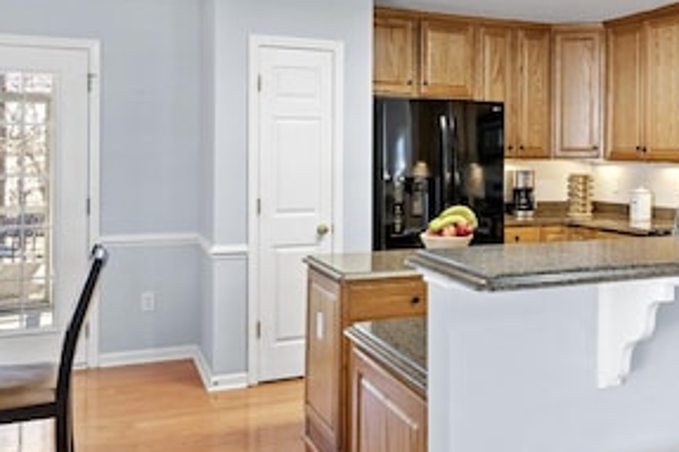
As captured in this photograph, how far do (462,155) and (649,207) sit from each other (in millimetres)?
1579

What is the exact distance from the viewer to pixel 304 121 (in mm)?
4693

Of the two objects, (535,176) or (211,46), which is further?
(535,176)

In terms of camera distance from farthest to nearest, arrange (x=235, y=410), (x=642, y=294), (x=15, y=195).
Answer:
(x=15, y=195) → (x=235, y=410) → (x=642, y=294)

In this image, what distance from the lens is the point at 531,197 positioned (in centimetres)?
590

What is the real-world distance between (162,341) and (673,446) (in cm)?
420

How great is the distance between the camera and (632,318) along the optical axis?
1.54 metres

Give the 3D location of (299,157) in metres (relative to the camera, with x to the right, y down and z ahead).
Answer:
(-0.22, -0.42, 4.72)

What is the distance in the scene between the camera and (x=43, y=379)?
303 cm

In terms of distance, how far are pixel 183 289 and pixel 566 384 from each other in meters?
4.12

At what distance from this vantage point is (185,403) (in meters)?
4.51

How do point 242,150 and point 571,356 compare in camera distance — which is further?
point 242,150

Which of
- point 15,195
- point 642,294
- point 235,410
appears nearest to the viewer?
point 642,294

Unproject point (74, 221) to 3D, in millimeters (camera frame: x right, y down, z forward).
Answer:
(-1570, -51, 5192)

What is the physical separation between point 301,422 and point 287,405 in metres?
0.29

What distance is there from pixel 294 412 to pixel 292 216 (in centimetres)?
114

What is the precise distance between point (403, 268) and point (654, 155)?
2.47 meters

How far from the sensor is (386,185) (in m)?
4.80

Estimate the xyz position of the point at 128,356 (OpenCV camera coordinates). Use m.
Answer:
(-1.28, 0.81, 5.39)

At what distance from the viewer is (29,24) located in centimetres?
500

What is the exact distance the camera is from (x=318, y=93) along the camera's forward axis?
4691 mm

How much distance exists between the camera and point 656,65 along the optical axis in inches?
189

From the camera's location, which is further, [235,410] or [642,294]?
[235,410]
